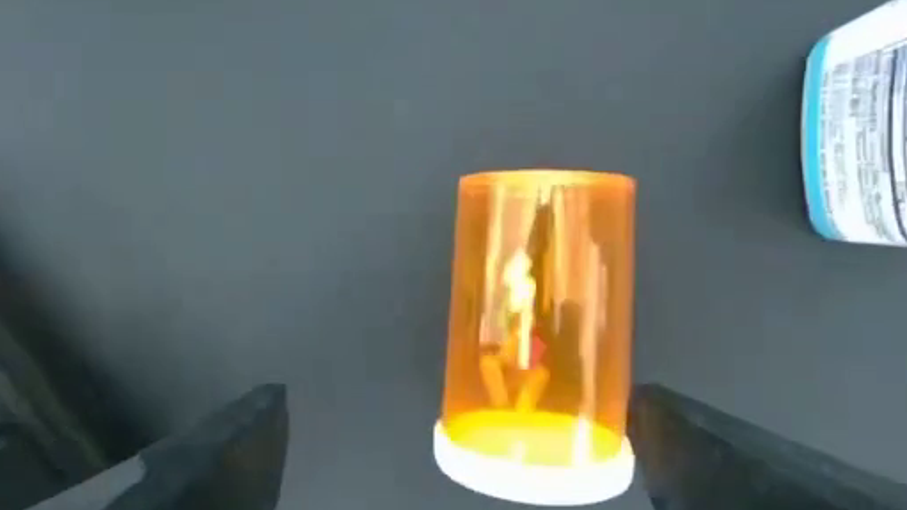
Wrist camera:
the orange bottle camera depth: 0.108 metres.
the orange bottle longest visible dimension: 0.062 metres.
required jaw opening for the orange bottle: 0.036 metres.
